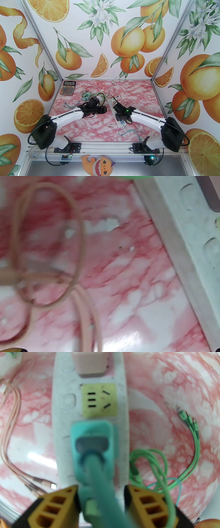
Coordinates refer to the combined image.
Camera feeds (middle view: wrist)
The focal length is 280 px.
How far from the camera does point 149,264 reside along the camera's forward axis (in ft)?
0.66

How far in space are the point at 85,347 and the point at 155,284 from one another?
0.227 feet

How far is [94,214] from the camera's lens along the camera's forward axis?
0.589 feet

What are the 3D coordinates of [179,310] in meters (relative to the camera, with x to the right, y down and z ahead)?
(0.055, 0.038, 0.216)

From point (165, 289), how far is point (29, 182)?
4.90 inches

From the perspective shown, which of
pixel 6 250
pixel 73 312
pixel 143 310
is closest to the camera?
pixel 6 250

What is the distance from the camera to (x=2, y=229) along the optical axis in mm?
155

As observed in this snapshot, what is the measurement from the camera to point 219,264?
0.623 ft

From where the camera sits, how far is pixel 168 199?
6.59 inches

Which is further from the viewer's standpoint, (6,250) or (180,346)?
(180,346)

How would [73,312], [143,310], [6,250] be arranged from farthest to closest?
1. [143,310]
2. [73,312]
3. [6,250]

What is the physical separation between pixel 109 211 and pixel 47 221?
0.04 m

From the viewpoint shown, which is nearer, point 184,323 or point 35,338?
point 35,338

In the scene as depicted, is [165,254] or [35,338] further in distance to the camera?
[165,254]

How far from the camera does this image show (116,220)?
0.19 metres

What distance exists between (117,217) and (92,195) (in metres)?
0.02

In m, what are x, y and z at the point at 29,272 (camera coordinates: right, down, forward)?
(-0.049, 0.006, 0.164)

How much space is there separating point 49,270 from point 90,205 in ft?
0.16

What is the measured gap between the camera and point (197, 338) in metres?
0.23

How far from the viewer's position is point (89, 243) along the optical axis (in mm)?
180

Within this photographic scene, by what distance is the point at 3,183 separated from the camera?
0.15 m

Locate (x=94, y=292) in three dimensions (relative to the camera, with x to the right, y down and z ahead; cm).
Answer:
(-1.1, 1.9, 18.3)
